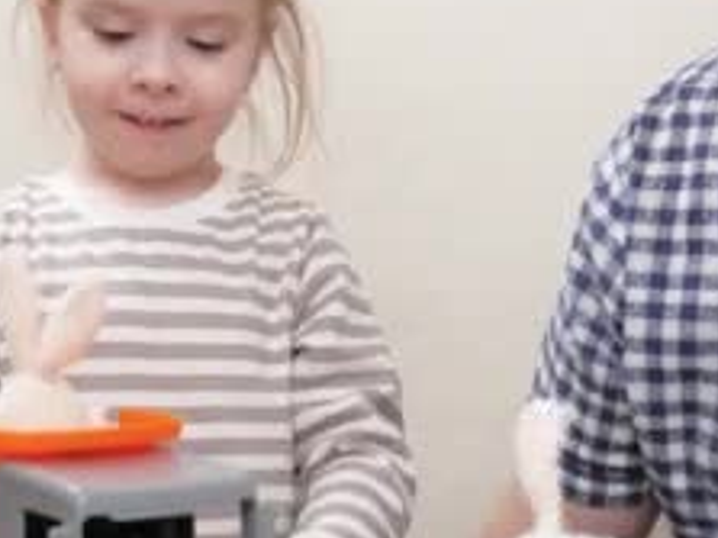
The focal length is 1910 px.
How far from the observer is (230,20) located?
1069mm

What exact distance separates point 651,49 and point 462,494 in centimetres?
32

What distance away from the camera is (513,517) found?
1.08m

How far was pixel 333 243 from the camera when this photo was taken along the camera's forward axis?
3.69 feet

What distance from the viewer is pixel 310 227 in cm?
112

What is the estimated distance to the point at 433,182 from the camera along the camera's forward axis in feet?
4.19

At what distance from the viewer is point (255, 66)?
110 centimetres

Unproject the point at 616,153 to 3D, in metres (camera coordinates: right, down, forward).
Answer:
(0.14, -0.06, 1.04)

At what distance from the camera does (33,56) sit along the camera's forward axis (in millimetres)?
1350

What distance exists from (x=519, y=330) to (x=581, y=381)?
23cm

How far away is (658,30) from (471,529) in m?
0.36

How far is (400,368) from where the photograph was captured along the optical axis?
4.26 ft

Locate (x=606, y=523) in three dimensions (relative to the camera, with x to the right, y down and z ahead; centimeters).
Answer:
(14, 14, 107)

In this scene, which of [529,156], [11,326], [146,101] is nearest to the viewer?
[11,326]

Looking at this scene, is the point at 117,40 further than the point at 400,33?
No

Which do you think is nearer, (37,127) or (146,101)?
(146,101)

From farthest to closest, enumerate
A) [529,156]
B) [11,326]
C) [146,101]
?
[529,156] → [146,101] → [11,326]

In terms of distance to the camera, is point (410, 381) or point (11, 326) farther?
point (410, 381)

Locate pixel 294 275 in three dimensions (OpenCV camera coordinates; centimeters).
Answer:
(-4, 0, 110)

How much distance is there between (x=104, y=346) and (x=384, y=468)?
0.17m

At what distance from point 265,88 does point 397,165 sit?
10 centimetres

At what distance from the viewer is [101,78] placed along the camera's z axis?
105 centimetres

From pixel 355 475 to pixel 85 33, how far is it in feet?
0.94
